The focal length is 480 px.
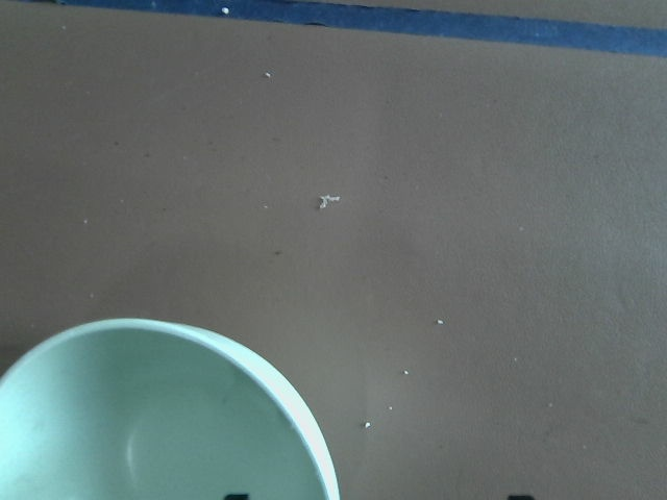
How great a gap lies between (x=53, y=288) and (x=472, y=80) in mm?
204

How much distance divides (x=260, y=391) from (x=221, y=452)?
3.1 centimetres

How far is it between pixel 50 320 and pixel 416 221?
17.2cm

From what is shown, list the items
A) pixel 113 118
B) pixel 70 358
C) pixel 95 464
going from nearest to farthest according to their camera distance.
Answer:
pixel 70 358 < pixel 95 464 < pixel 113 118

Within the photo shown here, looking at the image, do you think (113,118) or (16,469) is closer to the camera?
(16,469)

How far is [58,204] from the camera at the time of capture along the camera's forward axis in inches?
8.71

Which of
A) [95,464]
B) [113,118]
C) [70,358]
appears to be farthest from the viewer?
[113,118]

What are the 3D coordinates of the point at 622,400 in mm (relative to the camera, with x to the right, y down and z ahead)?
(105, 56, 175)

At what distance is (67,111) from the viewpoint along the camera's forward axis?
221 mm

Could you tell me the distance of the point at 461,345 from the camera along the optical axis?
186 millimetres

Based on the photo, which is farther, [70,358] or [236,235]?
[236,235]

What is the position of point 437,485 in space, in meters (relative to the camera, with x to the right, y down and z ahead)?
(0.040, 0.093, 0.187)

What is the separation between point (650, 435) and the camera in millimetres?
173

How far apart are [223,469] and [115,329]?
7.7 centimetres

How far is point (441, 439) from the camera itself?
187 mm

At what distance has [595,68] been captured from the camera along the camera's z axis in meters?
0.18

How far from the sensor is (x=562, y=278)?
18.0 centimetres

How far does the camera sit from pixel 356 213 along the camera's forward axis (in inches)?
7.67

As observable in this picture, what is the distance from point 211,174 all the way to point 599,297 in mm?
162

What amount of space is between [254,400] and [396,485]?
65 millimetres

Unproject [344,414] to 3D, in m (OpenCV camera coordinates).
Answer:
(0.004, 0.067, 0.195)

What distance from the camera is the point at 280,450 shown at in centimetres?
18.9

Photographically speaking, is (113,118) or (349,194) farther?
(113,118)
